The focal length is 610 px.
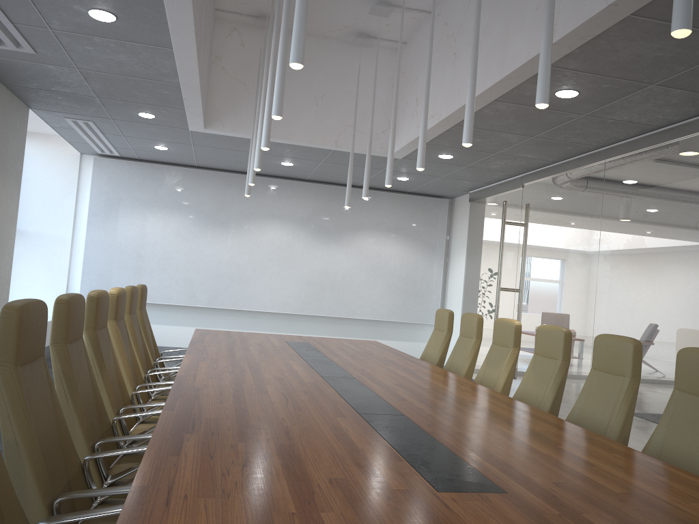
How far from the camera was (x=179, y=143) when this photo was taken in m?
9.13

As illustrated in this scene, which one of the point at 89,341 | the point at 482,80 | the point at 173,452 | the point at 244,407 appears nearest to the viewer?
the point at 173,452

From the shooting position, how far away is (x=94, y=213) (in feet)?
34.6

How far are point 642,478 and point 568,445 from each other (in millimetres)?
485

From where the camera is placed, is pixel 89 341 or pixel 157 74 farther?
pixel 157 74

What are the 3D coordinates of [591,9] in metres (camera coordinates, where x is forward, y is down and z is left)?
(4.01, -1.68, -1.60)

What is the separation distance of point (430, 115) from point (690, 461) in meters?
4.83

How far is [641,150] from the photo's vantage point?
6668 mm

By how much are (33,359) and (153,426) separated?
154 cm

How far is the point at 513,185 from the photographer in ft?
31.2

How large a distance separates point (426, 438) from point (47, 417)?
1701 mm

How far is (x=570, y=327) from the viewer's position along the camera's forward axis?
25.2 ft

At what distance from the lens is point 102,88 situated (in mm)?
6628

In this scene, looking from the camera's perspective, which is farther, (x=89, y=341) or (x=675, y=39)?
(x=675, y=39)

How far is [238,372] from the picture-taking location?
14.3ft

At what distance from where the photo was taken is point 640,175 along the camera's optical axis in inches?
261

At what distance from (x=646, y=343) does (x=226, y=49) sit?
20.7 feet

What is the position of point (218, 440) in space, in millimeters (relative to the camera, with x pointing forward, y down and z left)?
(2515, 742, 543)

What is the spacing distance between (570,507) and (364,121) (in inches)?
279

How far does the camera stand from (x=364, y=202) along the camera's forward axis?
1158 centimetres

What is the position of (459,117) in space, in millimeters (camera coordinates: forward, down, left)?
(6530, -1557, -1182)

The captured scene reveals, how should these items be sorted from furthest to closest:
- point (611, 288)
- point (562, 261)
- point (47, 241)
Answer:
point (47, 241), point (562, 261), point (611, 288)

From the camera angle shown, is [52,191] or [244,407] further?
[52,191]
